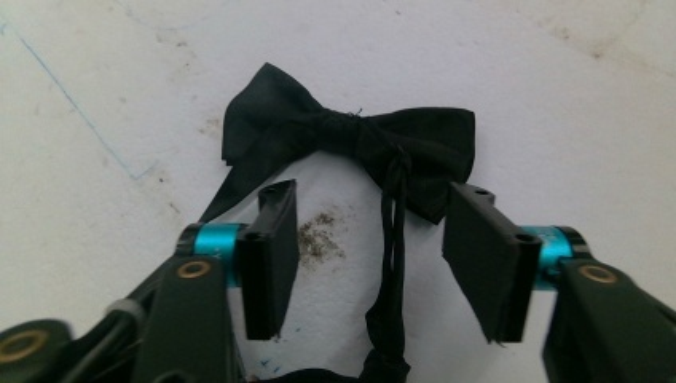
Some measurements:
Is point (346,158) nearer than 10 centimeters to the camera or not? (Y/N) N.
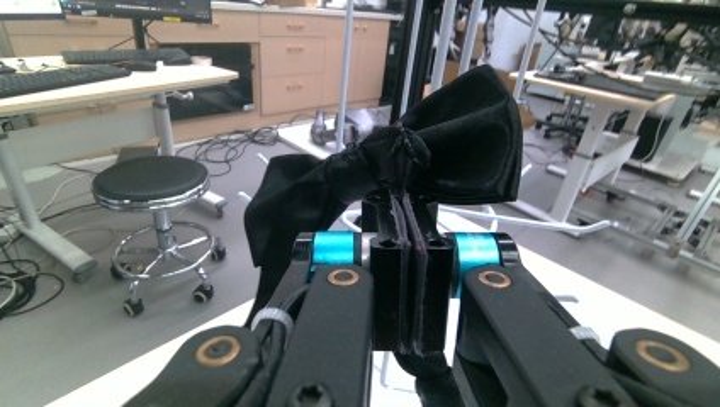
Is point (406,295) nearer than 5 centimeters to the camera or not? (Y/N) N.
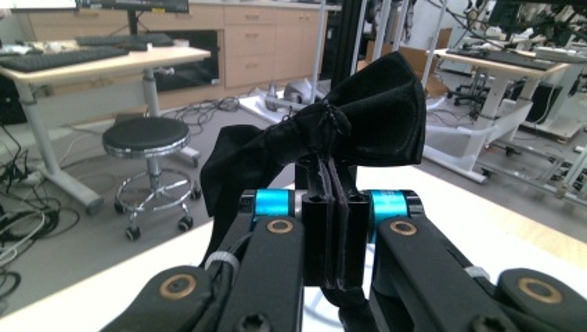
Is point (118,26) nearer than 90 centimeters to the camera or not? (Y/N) N.
